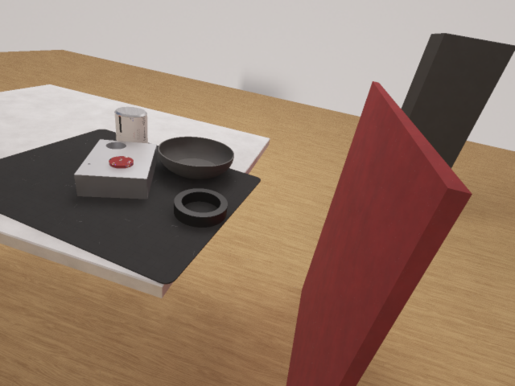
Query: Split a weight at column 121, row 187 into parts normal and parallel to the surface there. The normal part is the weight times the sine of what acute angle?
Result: 0 degrees
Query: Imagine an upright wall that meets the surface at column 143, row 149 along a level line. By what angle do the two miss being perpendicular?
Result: 0 degrees
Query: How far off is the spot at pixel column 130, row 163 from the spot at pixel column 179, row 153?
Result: 7.3 in
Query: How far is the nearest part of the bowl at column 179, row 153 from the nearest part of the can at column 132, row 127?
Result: 1.9 in
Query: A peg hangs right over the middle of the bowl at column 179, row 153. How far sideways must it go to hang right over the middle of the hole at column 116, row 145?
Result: 7.2 in
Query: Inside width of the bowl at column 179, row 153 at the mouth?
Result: 7.0 in
